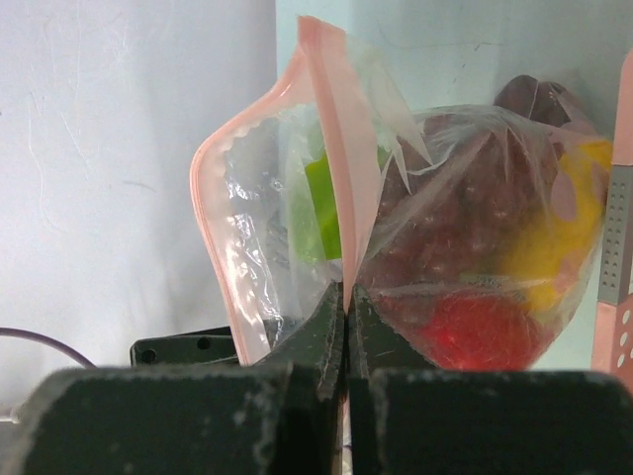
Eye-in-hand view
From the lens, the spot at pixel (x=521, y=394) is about 3 centimetres away.
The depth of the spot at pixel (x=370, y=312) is 11 centimetres.
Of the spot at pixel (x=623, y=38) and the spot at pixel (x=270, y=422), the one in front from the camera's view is the spot at pixel (x=270, y=422).
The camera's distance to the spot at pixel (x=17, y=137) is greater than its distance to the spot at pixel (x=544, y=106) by 26 centimetres.
